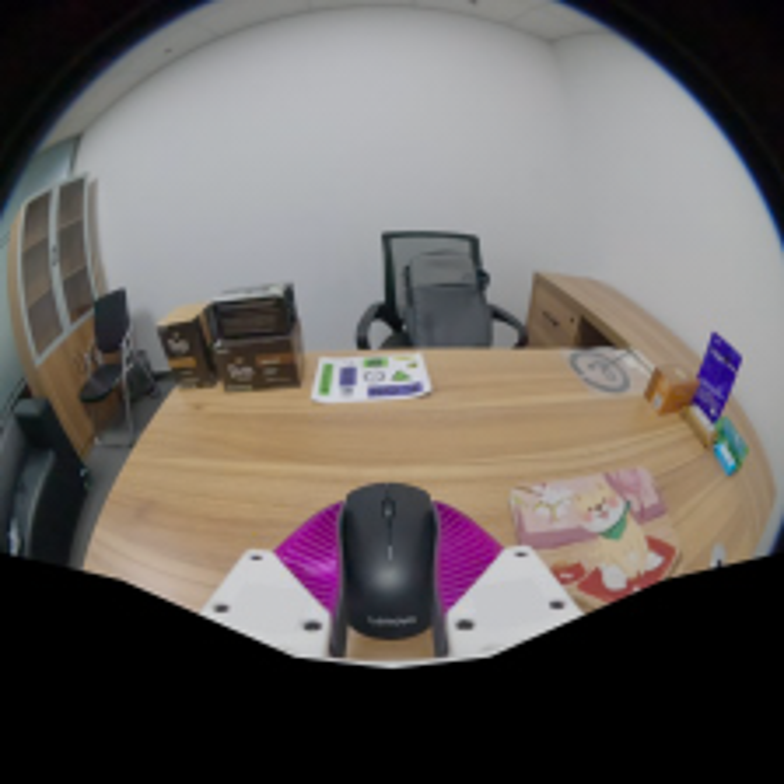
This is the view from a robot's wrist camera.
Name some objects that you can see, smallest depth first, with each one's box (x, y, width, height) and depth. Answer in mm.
cartoon dog mouse pad: [511, 469, 168, 140], 267 mm
brown cardboard box: [158, 304, 59, 84], 449 mm
brown cardboard box: [214, 322, 90, 70], 482 mm
white sticker sheet: [312, 354, 118, 48], 546 mm
gray backpack: [402, 252, 92, 94], 1108 mm
wooden cabinet: [528, 273, 98, 73], 1113 mm
black office chair: [357, 231, 171, 119], 1168 mm

